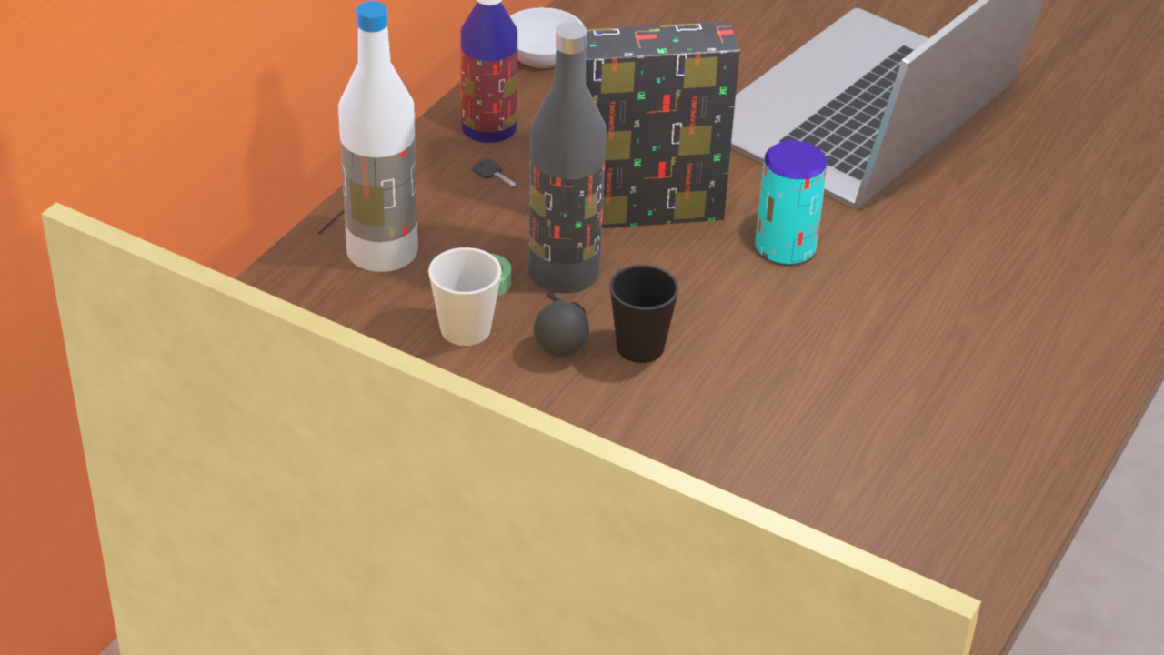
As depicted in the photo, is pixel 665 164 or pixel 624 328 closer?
pixel 624 328

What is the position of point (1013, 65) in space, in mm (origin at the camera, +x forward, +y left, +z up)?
(2470, -510, 309)

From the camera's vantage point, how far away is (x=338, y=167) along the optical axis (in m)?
2.896

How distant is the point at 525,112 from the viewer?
2.434 metres

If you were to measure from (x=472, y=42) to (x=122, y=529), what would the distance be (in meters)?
0.649

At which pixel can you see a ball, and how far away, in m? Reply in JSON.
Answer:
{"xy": [561, 328], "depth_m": 2.077}

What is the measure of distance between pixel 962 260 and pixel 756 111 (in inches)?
12.85

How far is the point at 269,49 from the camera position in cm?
263.7

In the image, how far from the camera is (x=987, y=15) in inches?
89.53

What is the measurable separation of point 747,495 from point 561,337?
0.252 meters

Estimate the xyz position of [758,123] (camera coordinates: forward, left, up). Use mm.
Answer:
(2411, -204, 235)

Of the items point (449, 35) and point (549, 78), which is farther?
point (449, 35)

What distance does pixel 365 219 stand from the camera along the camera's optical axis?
2166mm

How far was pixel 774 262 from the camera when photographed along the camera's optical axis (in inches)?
88.17

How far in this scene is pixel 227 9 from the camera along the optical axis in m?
2.525

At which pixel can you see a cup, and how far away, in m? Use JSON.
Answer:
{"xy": [642, 310], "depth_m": 2.053}

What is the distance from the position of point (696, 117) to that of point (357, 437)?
577mm

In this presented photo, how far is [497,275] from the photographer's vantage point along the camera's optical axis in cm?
208.9
